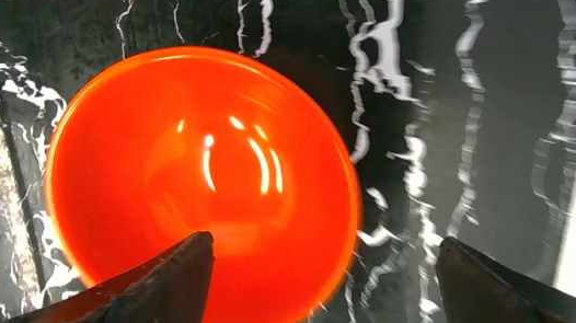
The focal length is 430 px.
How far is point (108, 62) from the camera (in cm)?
19.2
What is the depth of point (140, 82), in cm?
14.6
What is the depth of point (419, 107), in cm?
19.6
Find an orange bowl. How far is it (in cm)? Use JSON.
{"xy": [184, 141], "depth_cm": 17.6}
